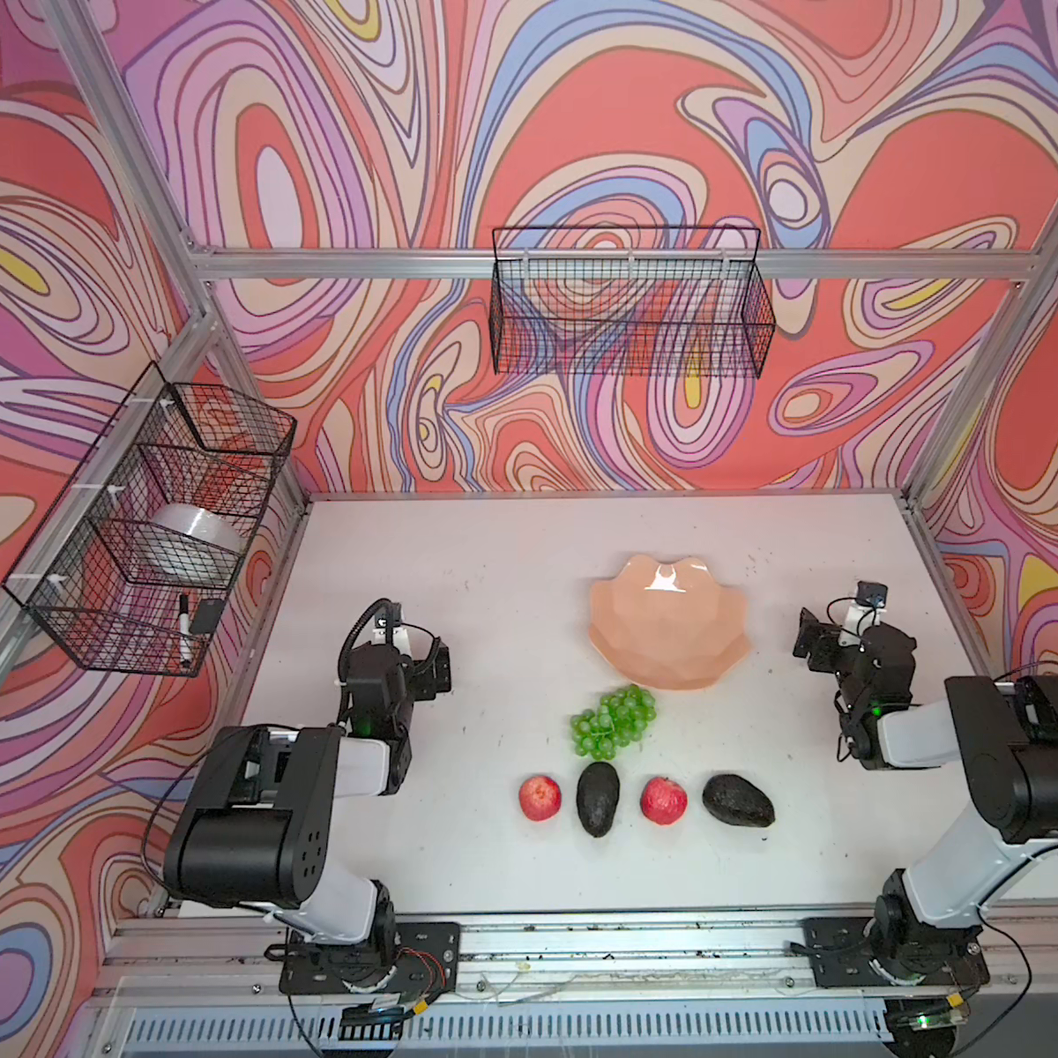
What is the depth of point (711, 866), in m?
0.825
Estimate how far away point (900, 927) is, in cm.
66.9
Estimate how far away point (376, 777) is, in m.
0.662
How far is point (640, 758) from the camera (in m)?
0.906
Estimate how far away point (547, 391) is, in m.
1.115
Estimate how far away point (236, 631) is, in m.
1.059
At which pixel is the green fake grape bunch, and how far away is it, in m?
(622, 716), 0.891 m
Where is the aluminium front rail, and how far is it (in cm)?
(497, 958), 75.9 cm
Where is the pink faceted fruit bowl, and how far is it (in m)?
(672, 625), 1.040 m
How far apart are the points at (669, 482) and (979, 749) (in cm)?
82.3
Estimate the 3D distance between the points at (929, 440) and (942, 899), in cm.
86.8
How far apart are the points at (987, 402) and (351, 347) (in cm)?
105.1
